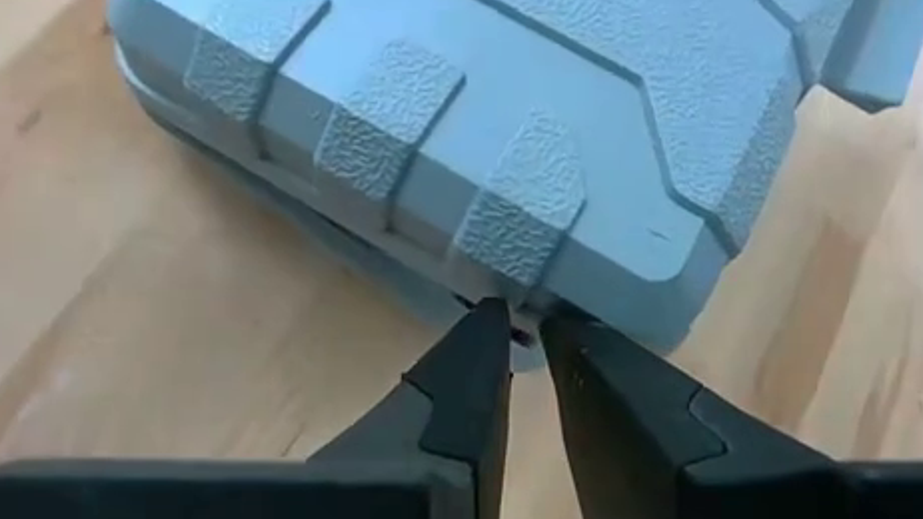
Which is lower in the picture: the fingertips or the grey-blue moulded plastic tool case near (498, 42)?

the fingertips

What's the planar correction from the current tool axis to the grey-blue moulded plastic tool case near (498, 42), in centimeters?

left by 0.5 cm, up by 4.5 cm

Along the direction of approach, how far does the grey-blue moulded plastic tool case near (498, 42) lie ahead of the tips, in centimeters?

2.2 cm

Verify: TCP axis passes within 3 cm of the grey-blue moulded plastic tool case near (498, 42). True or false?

false

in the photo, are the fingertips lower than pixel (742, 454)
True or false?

false

